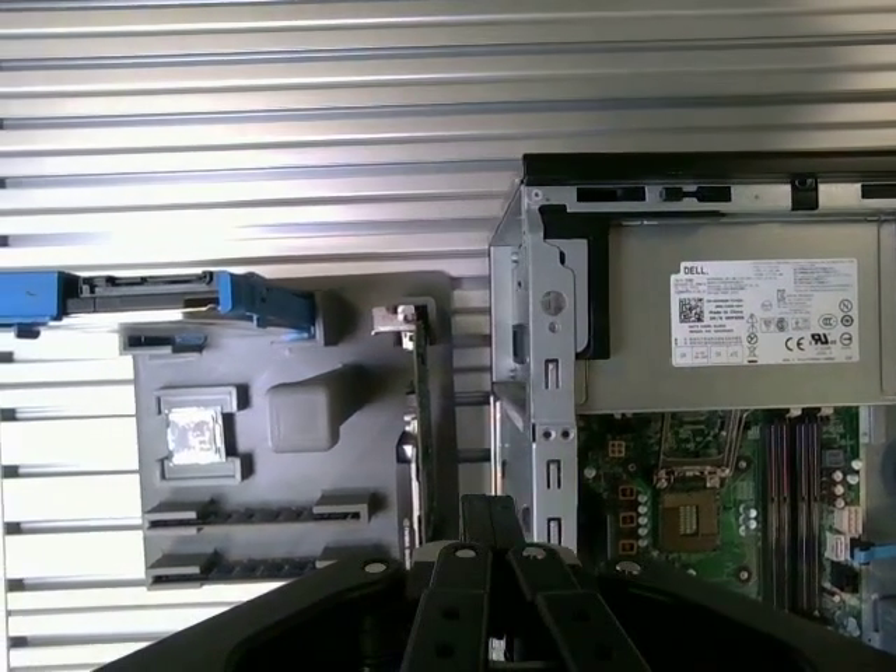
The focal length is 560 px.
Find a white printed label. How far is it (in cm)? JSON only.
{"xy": [781, 311], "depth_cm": 22.4}
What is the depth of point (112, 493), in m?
0.379
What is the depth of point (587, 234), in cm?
21.0
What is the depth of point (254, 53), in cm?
37.4
